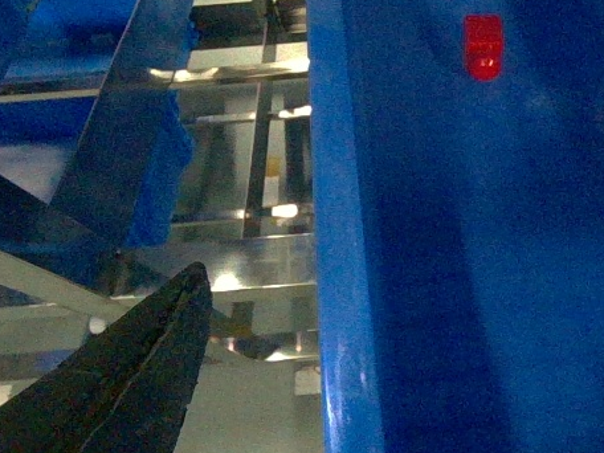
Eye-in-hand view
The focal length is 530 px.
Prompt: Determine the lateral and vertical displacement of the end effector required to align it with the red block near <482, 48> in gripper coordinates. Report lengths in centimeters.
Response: 7.1 to the right, 7.2 down

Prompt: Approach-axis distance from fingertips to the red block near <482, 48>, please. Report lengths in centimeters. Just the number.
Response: 36.6

